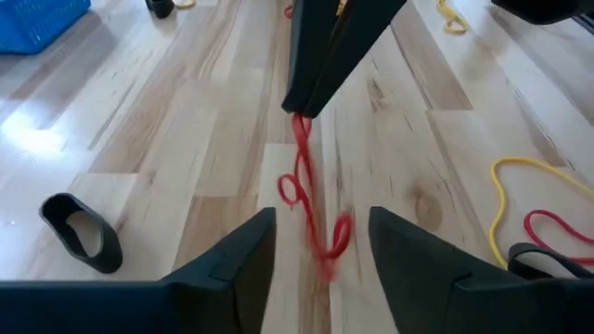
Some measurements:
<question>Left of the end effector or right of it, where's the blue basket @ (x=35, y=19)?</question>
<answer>left</answer>
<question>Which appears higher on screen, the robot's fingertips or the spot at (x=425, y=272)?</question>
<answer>the robot's fingertips</answer>
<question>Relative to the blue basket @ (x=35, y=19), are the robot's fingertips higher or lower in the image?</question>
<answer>lower</answer>
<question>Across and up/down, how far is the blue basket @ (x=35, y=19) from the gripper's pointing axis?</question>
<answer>28.2 centimetres to the left, 9.5 centimetres up</answer>
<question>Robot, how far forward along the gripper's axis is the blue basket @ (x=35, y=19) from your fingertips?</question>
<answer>24.4 centimetres</answer>
